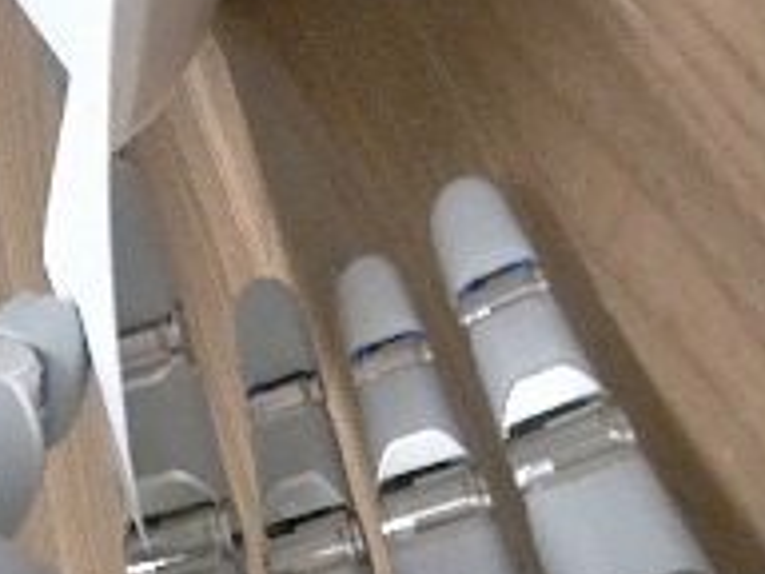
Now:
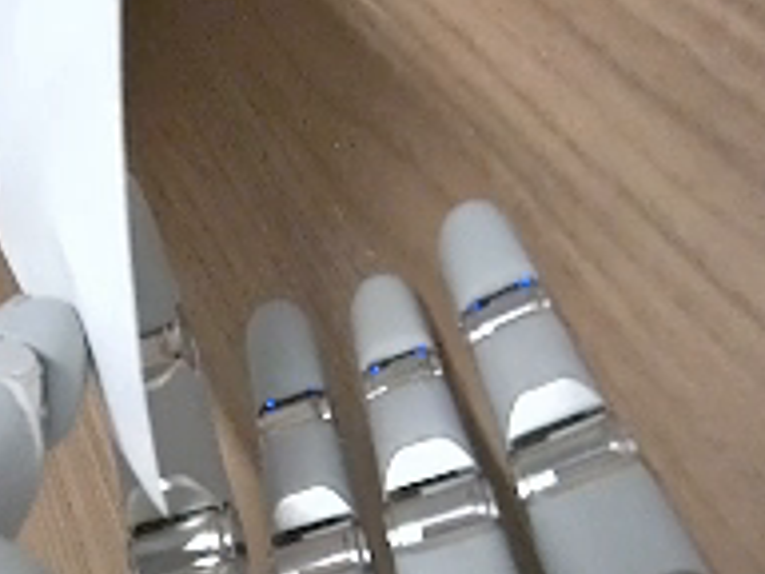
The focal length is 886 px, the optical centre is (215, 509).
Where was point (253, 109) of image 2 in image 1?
[469, 102]
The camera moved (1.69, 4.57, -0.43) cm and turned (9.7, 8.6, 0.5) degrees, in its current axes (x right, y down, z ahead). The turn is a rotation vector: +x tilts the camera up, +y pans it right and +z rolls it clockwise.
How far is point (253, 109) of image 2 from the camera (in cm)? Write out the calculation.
Same point in image 1: (469, 102)
Lens distortion: small, but non-square pixels can throw off triangulation
Estimated depth ≈ 23.9 cm
